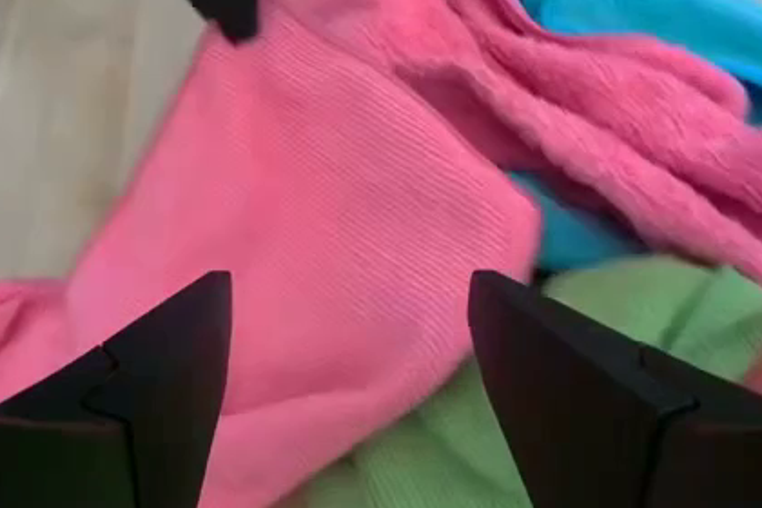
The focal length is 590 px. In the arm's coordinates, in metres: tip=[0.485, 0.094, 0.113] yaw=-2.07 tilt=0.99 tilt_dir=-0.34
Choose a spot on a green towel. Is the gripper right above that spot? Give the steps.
Green towel: at (436, 467)
Where the gripper would land: (395, 389)
Gap right in the image ≈ 0.008 m
Gap up in the image ≈ -0.017 m
Image right, in the arm's axes = (cos(yaw), sin(yaw)) = (cos(-2.07), sin(-2.07)) = (-0.479, -0.878)
Image up, in the arm's axes = (-sin(yaw), cos(yaw)) = (0.878, -0.479)
Move = gap right * image right + gap up * image up = 0.008 * (-0.479, -0.878) + (-0.017) * (0.878, -0.479) = (-0.019, 0.001) m
Target = tip + move = (0.485, 0.094) + (-0.019, 0.001) = (0.466, 0.095) m
Length of the move = sqrt((-0.019)^2 + 0.001^2) = 0.019 m
Lined up (within 0.02 m)? 0.019 < 0.02, so yes
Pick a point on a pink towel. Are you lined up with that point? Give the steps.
Pink towel: at (322, 185)
Where the gripper would land: (395, 389)
Gap right in the image ≈ -0.017 m
Gap up in the image ≈ 0.063 m
Image right, in the arm's axes = (cos(yaw), sin(yaw)) = (cos(-2.07), sin(-2.07)) = (-0.479, -0.878)
Image up, in the arm's axes = (-sin(yaw), cos(yaw)) = (0.878, -0.479)
Move = gap right * image right + gap up * image up = -0.017 * (-0.479, -0.878) + 0.063 * (0.878, -0.479) = (0.063, -0.015) m
Target = tip + move = (0.485, 0.094) + (0.063, -0.015) = (0.548, 0.079) m
Length of the move = sqrt(0.063^2 + (-0.015)^2) = 0.065 m
Lined up (within 0.02 m)? 0.065 >= 0.02, so no
